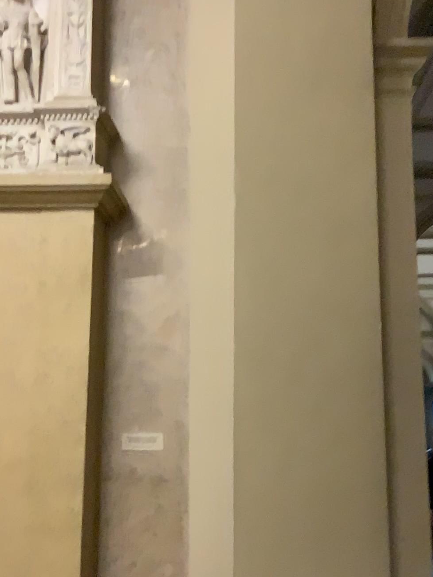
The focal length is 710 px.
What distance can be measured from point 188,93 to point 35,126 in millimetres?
688

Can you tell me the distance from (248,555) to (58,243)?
55.3 inches

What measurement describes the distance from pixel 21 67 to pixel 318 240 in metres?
1.51

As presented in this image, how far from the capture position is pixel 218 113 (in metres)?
3.00

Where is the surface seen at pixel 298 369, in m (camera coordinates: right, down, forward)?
(0.30, 0.30, 2.58)

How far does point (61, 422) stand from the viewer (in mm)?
2697

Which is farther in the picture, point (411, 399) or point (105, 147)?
point (105, 147)

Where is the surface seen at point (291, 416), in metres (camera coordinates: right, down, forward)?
(0.27, 0.46, 2.55)

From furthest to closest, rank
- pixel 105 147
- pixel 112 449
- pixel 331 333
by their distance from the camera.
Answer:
pixel 105 147 > pixel 112 449 > pixel 331 333

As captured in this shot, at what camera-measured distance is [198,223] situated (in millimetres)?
2984

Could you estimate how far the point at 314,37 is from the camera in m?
2.82

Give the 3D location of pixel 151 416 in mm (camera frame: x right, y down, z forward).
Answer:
(-269, 532, 2922)

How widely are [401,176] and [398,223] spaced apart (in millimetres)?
198

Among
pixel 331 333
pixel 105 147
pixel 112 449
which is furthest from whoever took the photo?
pixel 105 147

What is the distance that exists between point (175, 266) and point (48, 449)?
926mm

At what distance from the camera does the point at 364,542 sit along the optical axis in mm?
2453

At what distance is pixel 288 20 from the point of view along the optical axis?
9.30 ft

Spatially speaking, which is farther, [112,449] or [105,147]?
[105,147]

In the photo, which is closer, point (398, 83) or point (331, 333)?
point (331, 333)

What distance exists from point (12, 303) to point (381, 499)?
62.6 inches

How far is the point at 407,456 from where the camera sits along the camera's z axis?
8.61ft

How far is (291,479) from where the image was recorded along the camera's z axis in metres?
2.50

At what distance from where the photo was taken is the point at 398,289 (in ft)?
9.00
